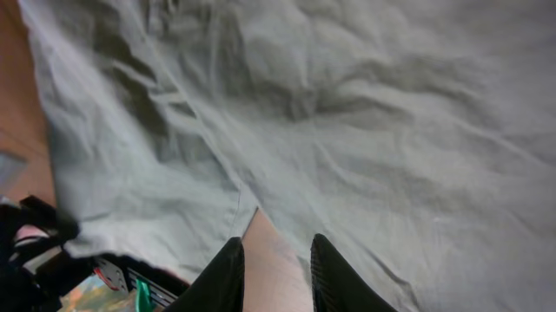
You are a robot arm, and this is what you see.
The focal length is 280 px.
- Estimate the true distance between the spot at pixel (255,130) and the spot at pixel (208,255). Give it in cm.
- ~19.2 cm
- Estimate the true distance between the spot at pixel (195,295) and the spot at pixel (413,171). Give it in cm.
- ~17.5 cm
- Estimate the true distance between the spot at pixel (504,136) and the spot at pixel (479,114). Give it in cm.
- ~1.9 cm
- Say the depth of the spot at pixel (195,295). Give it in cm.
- I'd estimate 5.9 cm.
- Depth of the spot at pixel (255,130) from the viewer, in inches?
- 9.3 in.
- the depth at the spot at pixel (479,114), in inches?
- About 6.3 in.
